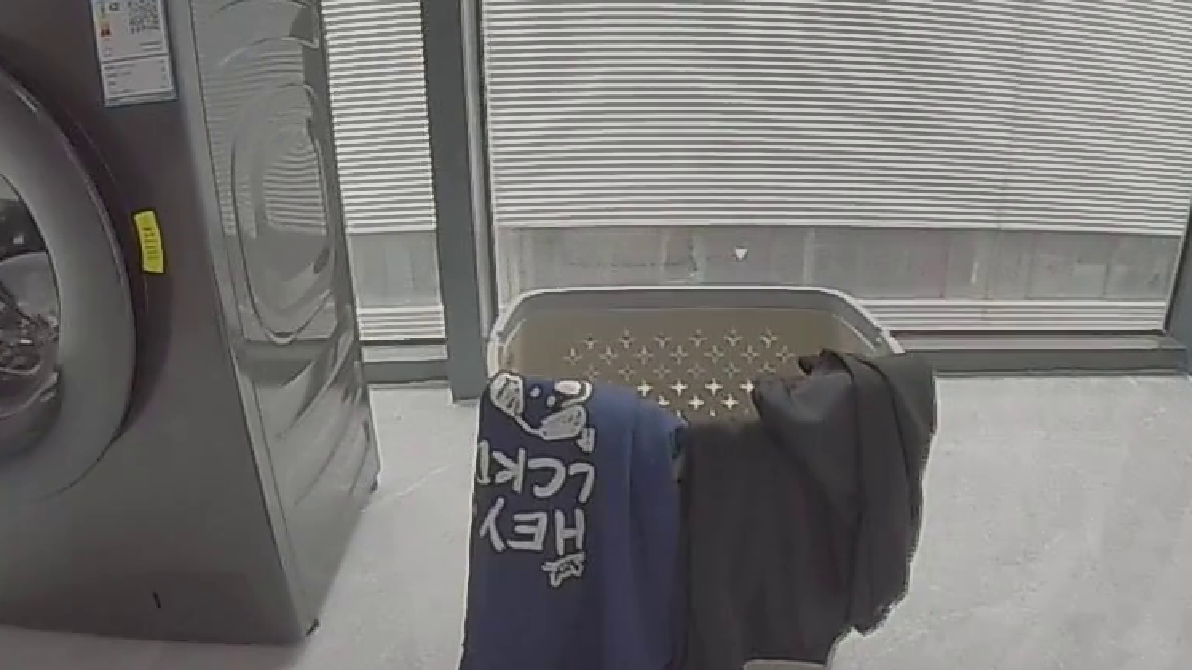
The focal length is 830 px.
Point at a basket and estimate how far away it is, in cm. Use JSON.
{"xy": [698, 348], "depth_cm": 93.4}
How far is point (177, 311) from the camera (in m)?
0.695
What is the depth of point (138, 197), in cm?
64.5
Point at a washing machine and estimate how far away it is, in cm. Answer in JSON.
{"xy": [27, 93], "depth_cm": 57.0}
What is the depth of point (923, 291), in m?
1.569
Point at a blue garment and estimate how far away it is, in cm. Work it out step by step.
Position in the image: (570, 509)
Endpoints: (470, 548), (676, 566)
Size in pixels = sqrt((676 - 470)^2 + (566 - 548)^2) = 207 px
Actual size: about 17.9 cm
Distance = focal length * actual size / size in pixels = 830 * 17.9 / 207 = 71.8 cm
